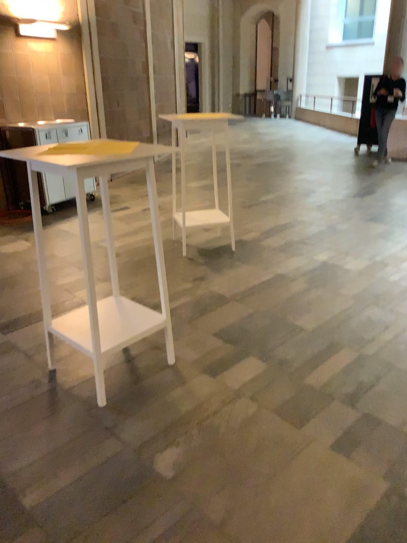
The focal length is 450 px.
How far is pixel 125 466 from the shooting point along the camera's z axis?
187cm

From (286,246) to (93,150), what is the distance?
262 cm

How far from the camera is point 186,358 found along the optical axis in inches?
102

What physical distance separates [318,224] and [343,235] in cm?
39

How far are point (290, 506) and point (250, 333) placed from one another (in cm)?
124

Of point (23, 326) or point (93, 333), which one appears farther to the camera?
point (23, 326)

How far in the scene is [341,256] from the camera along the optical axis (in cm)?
402

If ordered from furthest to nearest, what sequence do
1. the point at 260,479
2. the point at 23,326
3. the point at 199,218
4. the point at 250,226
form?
the point at 250,226 > the point at 199,218 > the point at 23,326 > the point at 260,479

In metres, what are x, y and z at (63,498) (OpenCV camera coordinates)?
(-0.54, 0.88, 1.73)

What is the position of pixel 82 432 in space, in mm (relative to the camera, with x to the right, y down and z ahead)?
(-554, 741, 2055)

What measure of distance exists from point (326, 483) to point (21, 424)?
1.39 meters

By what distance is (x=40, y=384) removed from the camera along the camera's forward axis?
2.38 m

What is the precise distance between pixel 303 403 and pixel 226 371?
45 centimetres

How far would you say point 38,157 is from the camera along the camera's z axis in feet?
6.68

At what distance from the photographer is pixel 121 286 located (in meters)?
3.63

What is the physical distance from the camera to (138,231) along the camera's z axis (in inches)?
190

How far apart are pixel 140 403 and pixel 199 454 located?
450 millimetres

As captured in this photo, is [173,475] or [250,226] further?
[250,226]

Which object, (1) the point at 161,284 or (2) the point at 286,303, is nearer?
(1) the point at 161,284

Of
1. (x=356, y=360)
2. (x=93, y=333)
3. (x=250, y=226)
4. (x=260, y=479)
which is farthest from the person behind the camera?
(x=250, y=226)

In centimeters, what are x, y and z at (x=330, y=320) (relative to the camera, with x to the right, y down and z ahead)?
(83, 33, 295)

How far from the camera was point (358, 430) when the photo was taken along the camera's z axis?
2039 mm

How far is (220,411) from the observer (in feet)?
7.12
